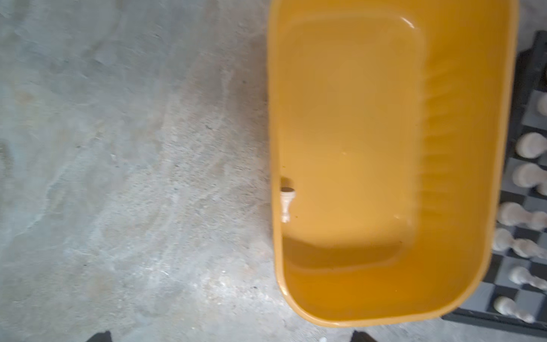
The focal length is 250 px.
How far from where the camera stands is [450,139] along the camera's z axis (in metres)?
0.238

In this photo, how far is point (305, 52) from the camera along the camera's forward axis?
0.780 ft

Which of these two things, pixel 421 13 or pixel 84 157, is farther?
pixel 421 13

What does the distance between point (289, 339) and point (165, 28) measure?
303mm

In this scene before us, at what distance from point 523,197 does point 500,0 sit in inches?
6.59

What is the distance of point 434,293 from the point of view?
226 millimetres

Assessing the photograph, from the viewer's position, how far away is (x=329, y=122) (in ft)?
0.810

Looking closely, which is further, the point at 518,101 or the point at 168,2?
the point at 518,101

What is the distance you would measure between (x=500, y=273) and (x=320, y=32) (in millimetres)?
274

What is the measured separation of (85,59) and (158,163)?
10.1 centimetres

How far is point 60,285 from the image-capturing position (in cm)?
20.3

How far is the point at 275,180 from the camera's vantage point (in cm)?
17.4

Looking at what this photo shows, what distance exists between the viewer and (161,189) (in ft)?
0.720

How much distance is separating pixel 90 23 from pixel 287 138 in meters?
0.192

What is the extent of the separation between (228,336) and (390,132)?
244 millimetres

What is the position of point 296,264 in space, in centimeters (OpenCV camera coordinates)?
(2.1, 8.8, 24.9)

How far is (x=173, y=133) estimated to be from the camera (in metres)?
0.220

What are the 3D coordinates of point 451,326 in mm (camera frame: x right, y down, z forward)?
(191, 160, 295)

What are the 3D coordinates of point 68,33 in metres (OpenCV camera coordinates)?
(-0.173, -0.109, 0.199)

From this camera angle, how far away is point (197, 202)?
22.7 centimetres

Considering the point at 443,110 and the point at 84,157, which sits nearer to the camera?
the point at 84,157
